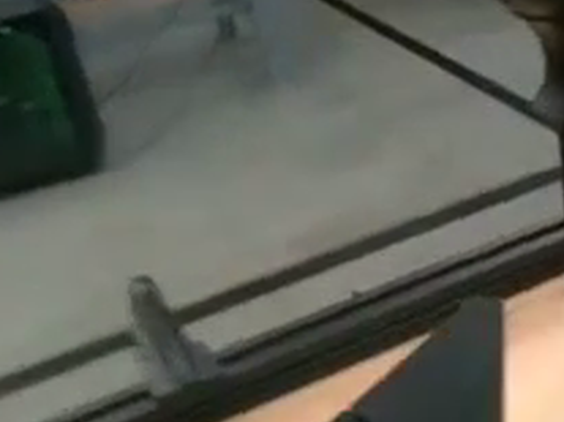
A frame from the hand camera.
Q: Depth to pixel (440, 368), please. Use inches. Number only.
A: 3.3
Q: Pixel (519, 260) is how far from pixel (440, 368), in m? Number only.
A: 0.336
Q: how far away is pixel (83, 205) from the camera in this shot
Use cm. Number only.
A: 254.9
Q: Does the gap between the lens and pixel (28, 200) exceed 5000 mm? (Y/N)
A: N
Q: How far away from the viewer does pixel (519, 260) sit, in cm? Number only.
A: 40.5
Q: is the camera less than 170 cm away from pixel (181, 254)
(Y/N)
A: N
